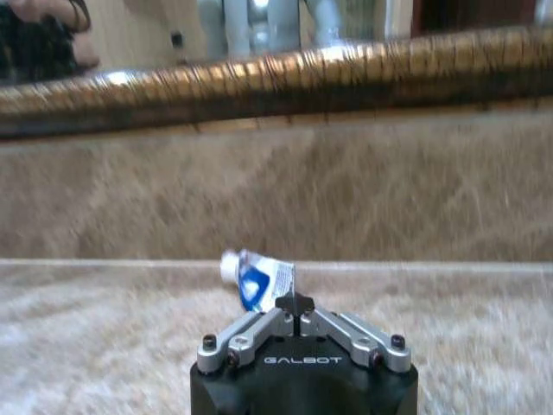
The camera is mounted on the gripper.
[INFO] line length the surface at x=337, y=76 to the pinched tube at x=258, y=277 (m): 0.17
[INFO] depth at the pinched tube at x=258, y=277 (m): 0.28
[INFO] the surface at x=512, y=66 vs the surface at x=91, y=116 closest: surface at x=512, y=66
